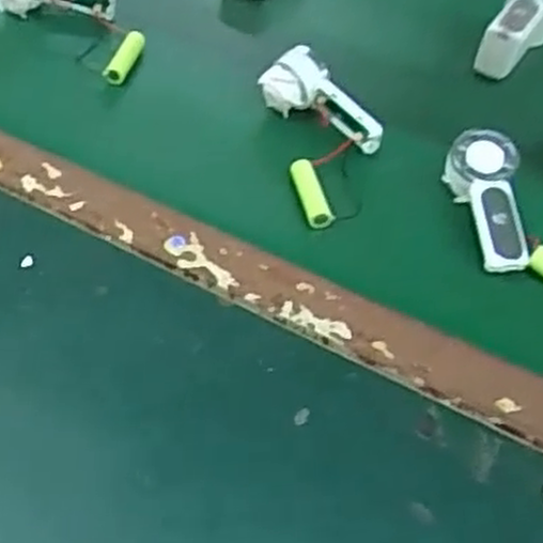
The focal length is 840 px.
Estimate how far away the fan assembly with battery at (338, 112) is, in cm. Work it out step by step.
Edge pixels: (278, 58), (334, 221)
Actual size ≈ 11.4 cm
Apparent size = sqrt((334 - 278)^2 + (221 - 58)^2) = 172 px
Depth = focal length * actual size / apparent size = 840 * 11.4 / 172 = 55.7 cm
